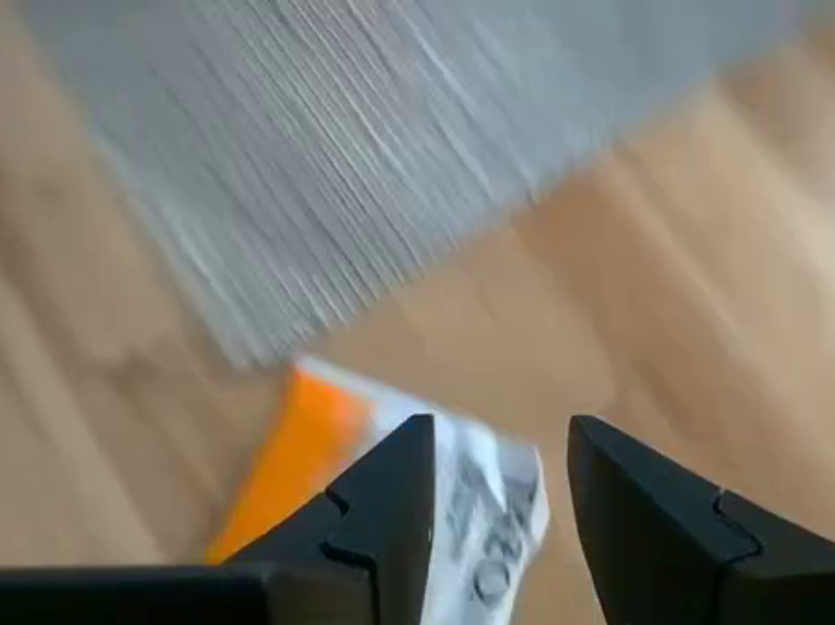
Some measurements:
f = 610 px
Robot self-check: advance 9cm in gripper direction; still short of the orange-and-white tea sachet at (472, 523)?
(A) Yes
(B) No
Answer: (B)
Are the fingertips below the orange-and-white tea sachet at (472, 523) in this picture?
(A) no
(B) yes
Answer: (A)
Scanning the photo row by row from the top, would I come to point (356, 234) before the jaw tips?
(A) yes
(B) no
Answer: (A)
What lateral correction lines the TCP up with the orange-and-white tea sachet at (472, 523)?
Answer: 0.6cm to the left
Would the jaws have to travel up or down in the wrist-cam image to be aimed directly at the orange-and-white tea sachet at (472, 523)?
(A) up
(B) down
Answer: (B)
